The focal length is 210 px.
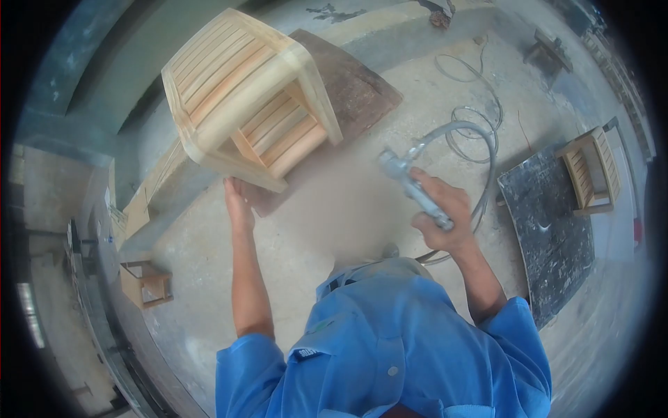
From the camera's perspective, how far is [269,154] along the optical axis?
64.3cm

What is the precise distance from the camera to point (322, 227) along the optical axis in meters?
1.41

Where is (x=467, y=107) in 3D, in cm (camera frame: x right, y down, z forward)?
(103.0, -81.0, 131.1)

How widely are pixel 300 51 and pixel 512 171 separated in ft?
4.38

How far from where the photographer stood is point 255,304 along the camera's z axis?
348 millimetres

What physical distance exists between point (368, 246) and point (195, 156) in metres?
1.24

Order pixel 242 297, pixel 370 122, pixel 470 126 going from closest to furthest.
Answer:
pixel 470 126, pixel 242 297, pixel 370 122

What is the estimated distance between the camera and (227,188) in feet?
1.41

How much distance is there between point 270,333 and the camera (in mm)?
341

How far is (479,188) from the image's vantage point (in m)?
1.23

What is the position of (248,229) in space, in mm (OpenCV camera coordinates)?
(-186, 41, 424)

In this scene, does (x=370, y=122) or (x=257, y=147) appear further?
(x=370, y=122)

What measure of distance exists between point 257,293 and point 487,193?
0.48 metres

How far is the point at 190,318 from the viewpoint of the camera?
1.63m

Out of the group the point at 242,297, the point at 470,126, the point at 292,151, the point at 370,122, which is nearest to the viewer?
the point at 470,126

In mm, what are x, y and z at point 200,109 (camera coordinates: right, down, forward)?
(-271, -200, 326)

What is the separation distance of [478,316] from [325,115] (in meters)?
0.59

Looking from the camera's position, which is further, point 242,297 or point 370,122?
point 370,122

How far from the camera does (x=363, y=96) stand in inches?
29.80

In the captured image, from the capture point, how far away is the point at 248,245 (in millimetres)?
410

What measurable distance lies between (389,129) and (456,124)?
1.24 meters

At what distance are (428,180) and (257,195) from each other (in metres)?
0.69

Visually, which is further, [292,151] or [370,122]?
[370,122]
